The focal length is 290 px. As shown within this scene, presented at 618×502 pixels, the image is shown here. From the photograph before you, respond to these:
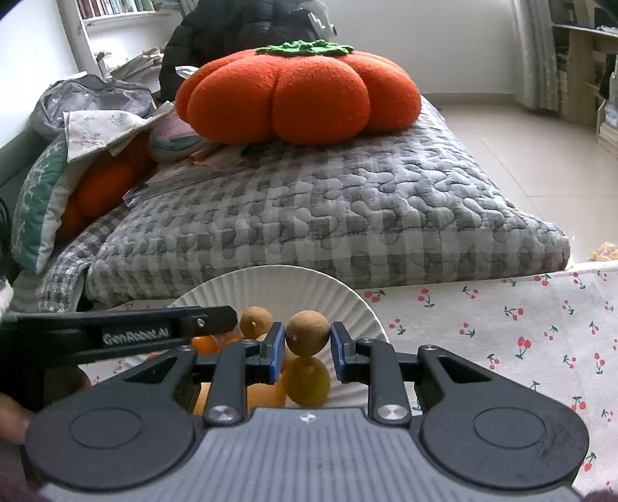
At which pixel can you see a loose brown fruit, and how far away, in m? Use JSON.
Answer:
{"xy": [256, 321], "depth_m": 0.198}

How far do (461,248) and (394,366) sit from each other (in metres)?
0.17

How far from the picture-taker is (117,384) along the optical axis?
59 mm

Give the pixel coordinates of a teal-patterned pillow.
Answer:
(35, 204)

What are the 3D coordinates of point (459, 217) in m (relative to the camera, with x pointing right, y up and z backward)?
(0.126, 0.037, -0.211)

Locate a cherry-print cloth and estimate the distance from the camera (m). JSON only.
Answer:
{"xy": [502, 347], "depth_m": 0.168}

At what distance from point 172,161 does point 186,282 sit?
31.3 centimetres

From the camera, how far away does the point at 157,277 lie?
0.30 m

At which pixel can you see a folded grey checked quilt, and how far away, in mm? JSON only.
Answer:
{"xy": [328, 212], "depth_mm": 247}

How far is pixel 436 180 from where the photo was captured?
233mm

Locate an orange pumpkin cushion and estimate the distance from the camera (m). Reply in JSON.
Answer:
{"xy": [297, 92], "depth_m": 0.271}

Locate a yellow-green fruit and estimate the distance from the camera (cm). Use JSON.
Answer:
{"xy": [307, 380], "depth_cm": 15.3}

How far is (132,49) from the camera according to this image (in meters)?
1.21

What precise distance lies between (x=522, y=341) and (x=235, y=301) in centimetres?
23.3

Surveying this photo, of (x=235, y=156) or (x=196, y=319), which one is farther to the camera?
(x=235, y=156)

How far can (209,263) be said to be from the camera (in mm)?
278

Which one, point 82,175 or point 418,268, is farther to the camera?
point 82,175

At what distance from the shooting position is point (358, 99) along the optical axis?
0.28m

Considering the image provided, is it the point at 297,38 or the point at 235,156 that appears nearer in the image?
the point at 235,156

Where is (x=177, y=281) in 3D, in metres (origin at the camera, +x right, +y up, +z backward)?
(-0.143, -0.021, -0.296)

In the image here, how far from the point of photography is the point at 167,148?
0.47 metres

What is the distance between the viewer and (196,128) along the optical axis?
32.2 cm

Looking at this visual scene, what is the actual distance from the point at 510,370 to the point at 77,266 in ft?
1.77
